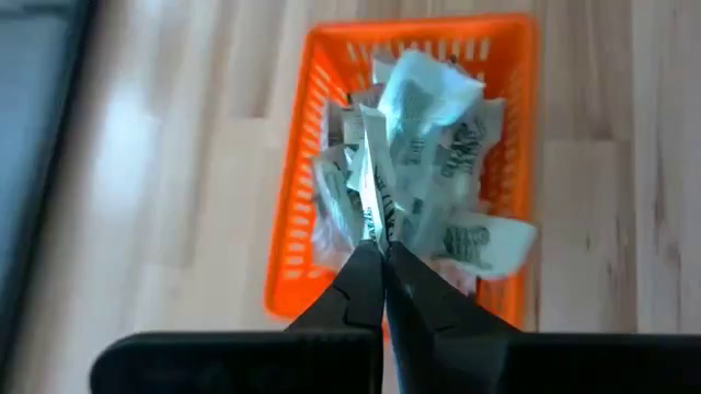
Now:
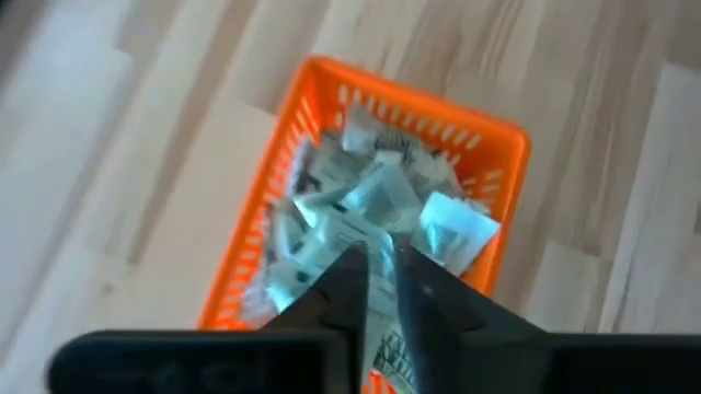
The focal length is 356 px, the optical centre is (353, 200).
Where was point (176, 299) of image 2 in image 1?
[220, 287]
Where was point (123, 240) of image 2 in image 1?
[175, 250]
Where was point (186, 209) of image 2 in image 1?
[213, 214]
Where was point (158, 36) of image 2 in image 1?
[169, 93]
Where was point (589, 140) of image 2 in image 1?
[564, 25]
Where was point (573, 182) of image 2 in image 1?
[557, 73]
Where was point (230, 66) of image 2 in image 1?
[221, 93]
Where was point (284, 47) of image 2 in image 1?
[256, 62]
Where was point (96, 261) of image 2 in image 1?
[161, 271]
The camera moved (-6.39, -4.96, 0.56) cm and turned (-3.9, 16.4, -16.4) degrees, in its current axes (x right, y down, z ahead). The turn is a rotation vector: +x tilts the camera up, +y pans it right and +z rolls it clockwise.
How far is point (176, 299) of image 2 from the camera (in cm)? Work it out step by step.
In image 1: (220, 287)
Lens distortion: small
Corrected for the turn = (220, 287) rotated by (3.9, -16.4, 16.4) degrees = (69, 211)
Disparity in x = 69 - 176 = -107 px
Pixels from centre = 69 - 353 = -284 px
Depth = (focal length * move right - pixels from centre * move ahead) / disparity = (356 * (-6.39) - (-284) * 0.56) / (-107) = (-2274.84 - (-159.04)) / (-107) = -2115.8 / (-107) = 19.8 cm
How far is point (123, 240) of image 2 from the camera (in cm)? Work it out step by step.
In image 1: (175, 250)
Lens distortion: small
Corrected for the turn = (175, 250) rotated by (3.9, -16.4, 16.4) degrees = (18, 154)
Disparity in x = 18 - 123 = -105 px
Pixels from centre = 18 - 353 = -335 px
Depth = (focal length * move right - pixels from centre * move ahead) / disparity = (356 * (-6.39) - (-335) * 0.56) / (-105) = (-2274.84 - (-187.6)) / (-105) = -2087.24 / (-105) = 19.9 cm
